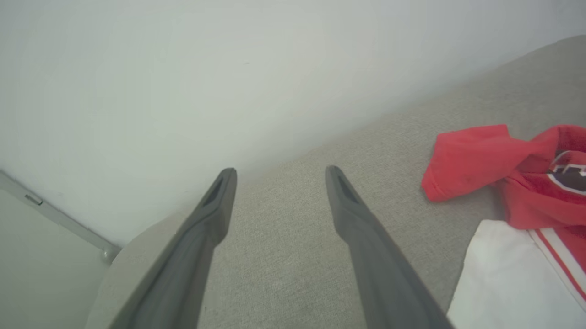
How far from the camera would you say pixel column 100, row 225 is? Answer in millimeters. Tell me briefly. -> Estimated at 576 mm.
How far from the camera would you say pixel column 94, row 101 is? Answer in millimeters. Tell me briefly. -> Estimated at 421 mm.
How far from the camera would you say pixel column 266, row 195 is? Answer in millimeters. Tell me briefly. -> Estimated at 370 mm.
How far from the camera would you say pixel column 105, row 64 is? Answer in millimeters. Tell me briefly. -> Estimated at 395 mm.
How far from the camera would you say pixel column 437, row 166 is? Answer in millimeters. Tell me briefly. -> Estimated at 252 mm.
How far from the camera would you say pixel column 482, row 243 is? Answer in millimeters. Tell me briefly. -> Estimated at 209 mm.
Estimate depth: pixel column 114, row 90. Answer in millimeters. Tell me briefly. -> Estimated at 421 mm.
